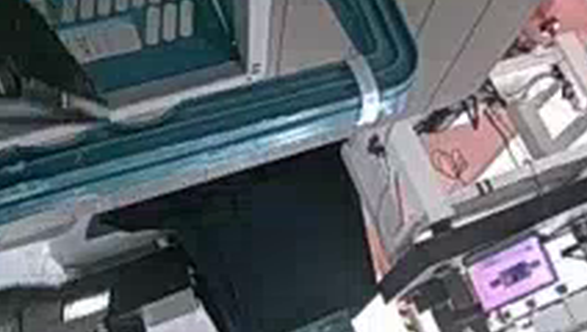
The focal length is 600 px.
depth at the handle near column 361, row 84 - 0.155 metres
the surface at column 137, row 15 distance to camera - 0.359 metres
range offset the surface at column 521, row 225 behind the surface at column 142, row 17 - 1.691 metres
which farther the surface at column 283, row 48 vs the surface at column 380, row 192 - the surface at column 380, row 192
